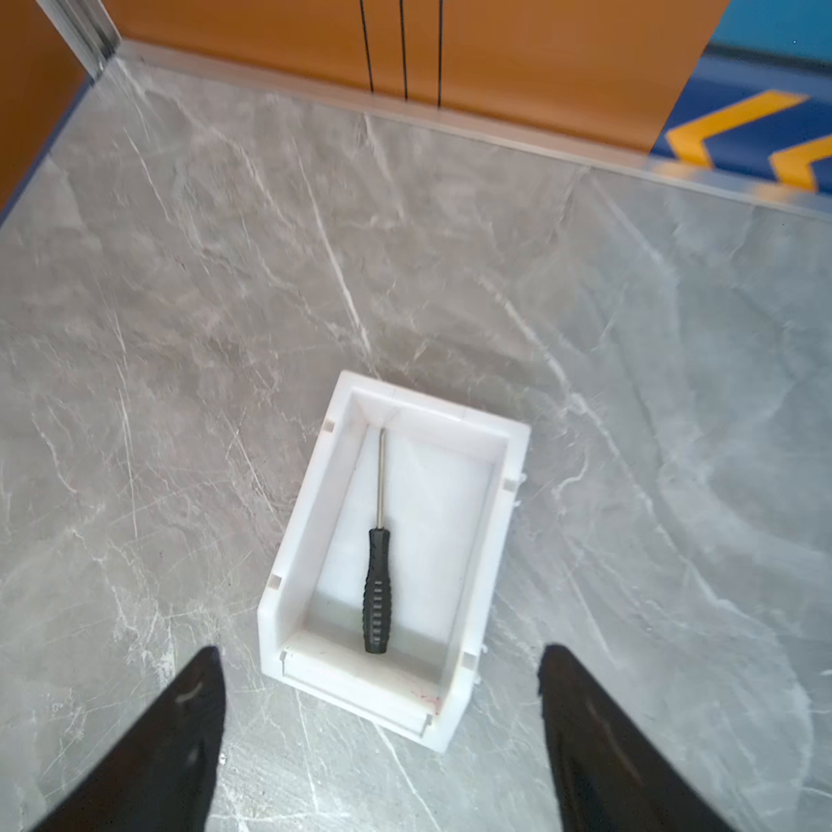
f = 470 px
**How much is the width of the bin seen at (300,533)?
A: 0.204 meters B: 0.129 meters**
B

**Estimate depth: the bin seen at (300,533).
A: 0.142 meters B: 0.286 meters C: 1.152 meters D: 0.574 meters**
B

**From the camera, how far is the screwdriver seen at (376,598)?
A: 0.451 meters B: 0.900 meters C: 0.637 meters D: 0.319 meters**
D

